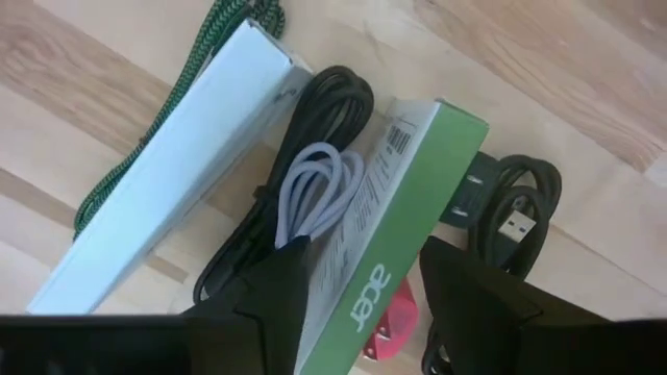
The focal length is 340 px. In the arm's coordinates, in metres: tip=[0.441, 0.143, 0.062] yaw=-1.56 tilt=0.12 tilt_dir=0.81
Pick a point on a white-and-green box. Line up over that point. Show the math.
White-and-green box: at (401, 220)
Where the gripper would land: (368, 246)
Offset right in the image ≈ 0.008 m
Offset up in the image ≈ 0.014 m
Image right, in the arm's axes = (cos(yaw), sin(yaw)) = (cos(-1.56), sin(-1.56)) = (0.011, -1.000)
Image up, in the arm's axes = (-sin(yaw), cos(yaw)) = (1.000, 0.011)
Move = offset right · image right + offset up · image up = 0.008 · (0.011, -1.000) + 0.014 · (1.000, 0.011) = (0.014, -0.008) m
Target = tip + move = (0.441, 0.143) + (0.014, -0.008) = (0.455, 0.135) m
Length of the move = √(0.014² + (-0.008)²) = 0.016 m
Already lined up (within 0.02 m)? 0.016 < 0.02, so yes
